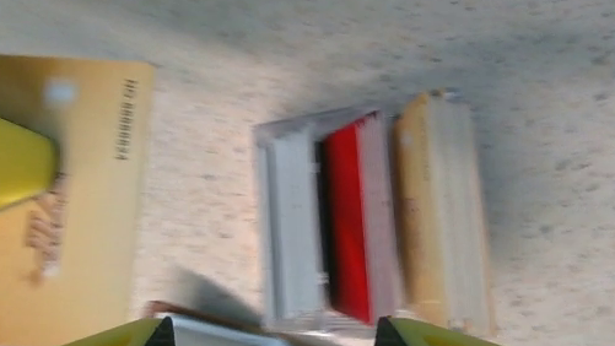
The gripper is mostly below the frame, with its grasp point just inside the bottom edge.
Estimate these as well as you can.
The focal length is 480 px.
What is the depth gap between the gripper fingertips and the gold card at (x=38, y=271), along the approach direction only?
4.0 centimetres.
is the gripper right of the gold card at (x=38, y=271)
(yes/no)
Yes.
